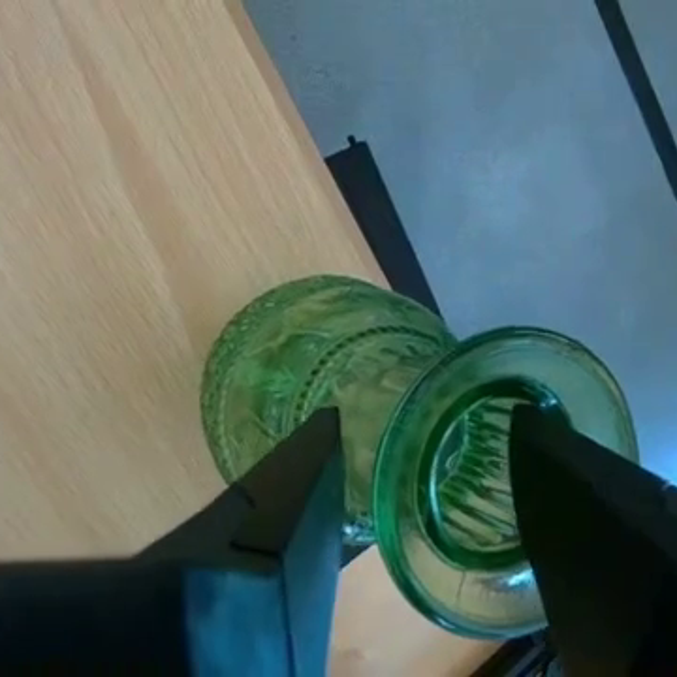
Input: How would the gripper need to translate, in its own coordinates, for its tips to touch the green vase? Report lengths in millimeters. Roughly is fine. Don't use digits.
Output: left eighteen millimetres; up four millimetres; forward thirty-eight millimetres
